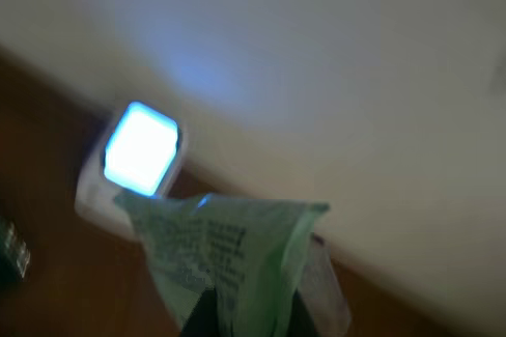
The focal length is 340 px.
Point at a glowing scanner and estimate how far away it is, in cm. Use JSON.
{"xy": [140, 156], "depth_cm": 39.0}
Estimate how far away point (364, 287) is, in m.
0.524
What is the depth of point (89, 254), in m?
0.378
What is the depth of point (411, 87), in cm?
32.6
